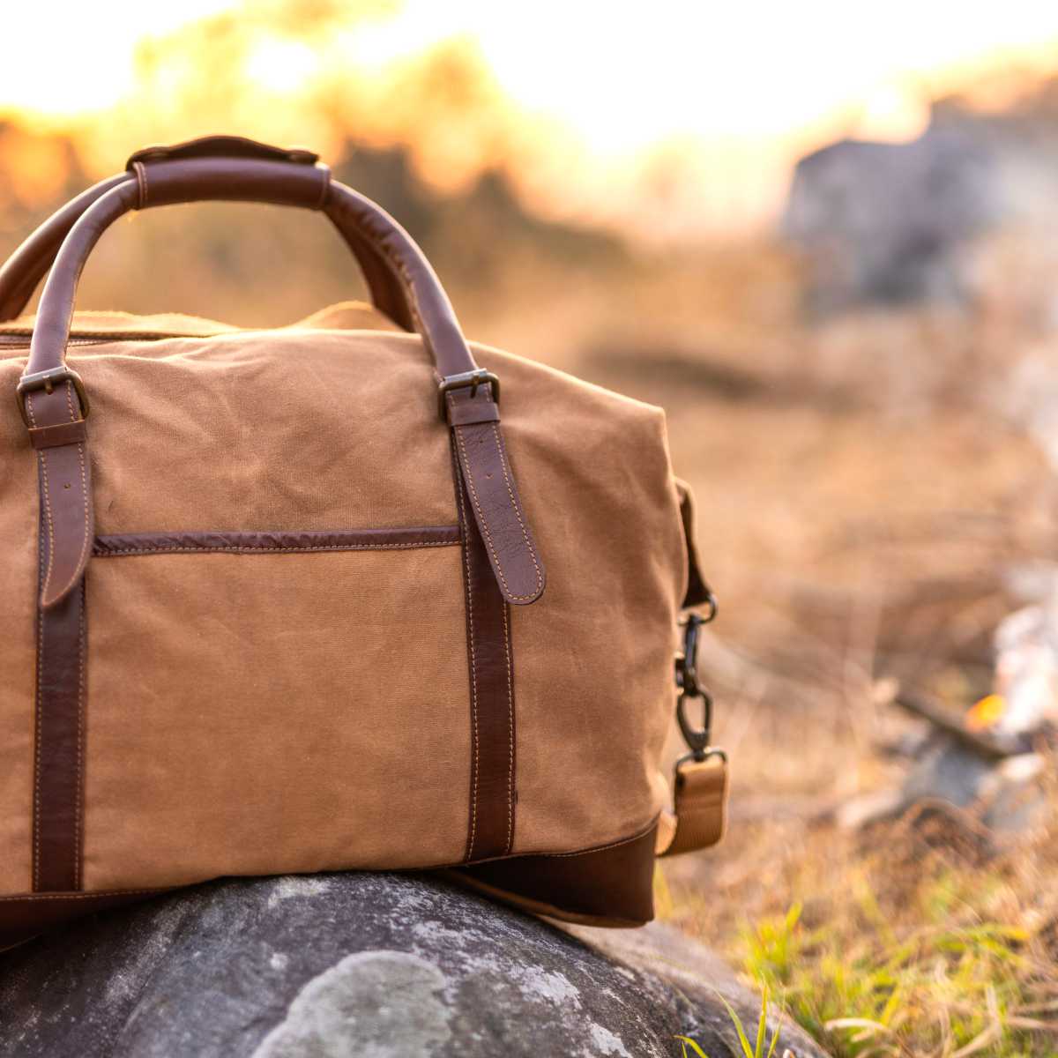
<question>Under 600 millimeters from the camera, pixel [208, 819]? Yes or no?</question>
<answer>No.</answer>
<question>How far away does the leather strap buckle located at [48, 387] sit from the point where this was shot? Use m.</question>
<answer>0.81</answer>
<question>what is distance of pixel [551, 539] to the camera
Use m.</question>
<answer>0.89</answer>
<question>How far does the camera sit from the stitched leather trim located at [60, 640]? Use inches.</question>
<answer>31</answer>
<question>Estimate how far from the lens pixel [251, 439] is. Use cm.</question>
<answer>85</answer>
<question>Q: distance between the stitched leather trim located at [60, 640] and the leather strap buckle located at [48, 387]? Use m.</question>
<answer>0.13</answer>
